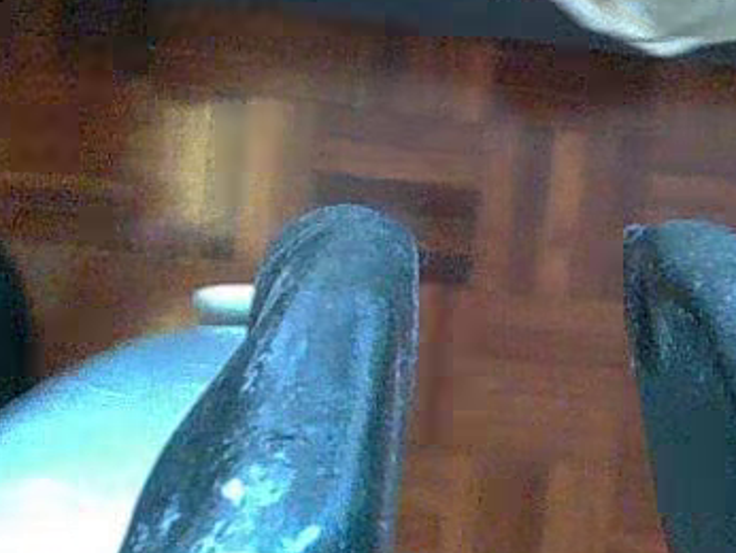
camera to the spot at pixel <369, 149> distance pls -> 0.66 metres.
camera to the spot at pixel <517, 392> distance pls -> 0.68 metres.
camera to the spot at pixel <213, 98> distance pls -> 0.66 metres.
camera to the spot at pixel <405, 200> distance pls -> 0.67 metres.
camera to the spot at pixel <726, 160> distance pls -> 0.64 metres.
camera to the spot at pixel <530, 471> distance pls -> 0.70 metres.
